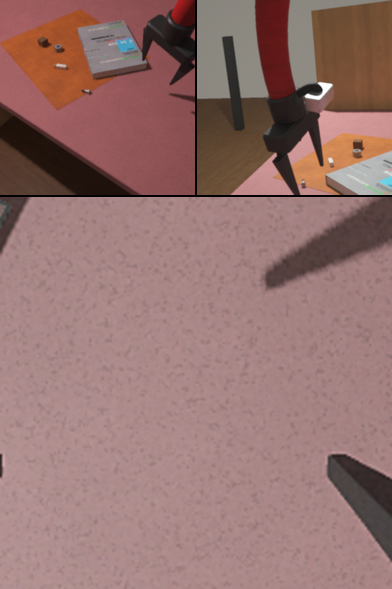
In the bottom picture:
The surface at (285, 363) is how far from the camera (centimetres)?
Estimated at 24.5 centimetres.
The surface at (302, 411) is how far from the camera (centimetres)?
Estimated at 24.7 centimetres.
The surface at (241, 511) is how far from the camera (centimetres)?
Estimated at 25.8 centimetres.
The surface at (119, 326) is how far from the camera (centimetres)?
Estimated at 25.3 centimetres.
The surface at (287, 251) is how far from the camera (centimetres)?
Estimated at 23.8 centimetres.
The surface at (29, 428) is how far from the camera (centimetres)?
Estimated at 26.6 centimetres.
